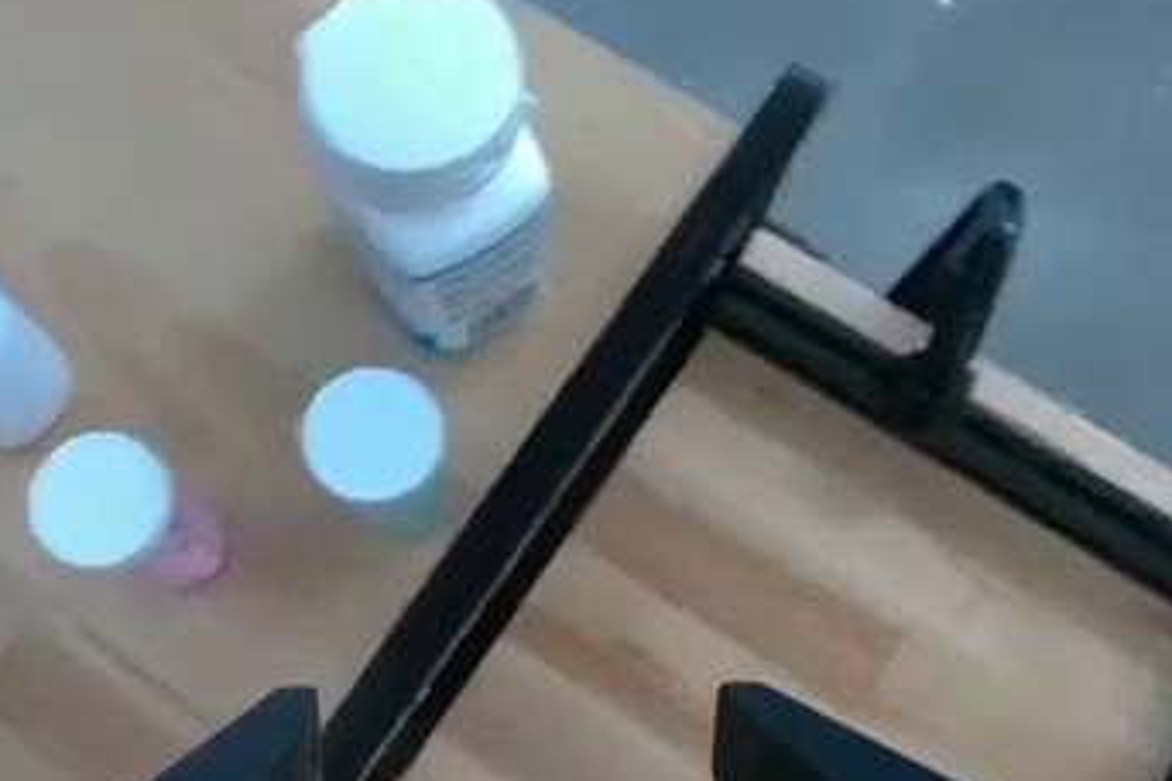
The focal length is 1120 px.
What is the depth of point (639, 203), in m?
0.28
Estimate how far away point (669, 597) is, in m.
0.41
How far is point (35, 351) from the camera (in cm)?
26.0
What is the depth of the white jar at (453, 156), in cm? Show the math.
Real size ≈ 3.9 cm
Edge pixels: (327, 185), (531, 139)
Apparent size = √((531 - 327)² + (185 - 139)²) = 209 px
Depth = focal length × real size / apparent size = 1120 × 3.9 / 209 = 20.9 cm
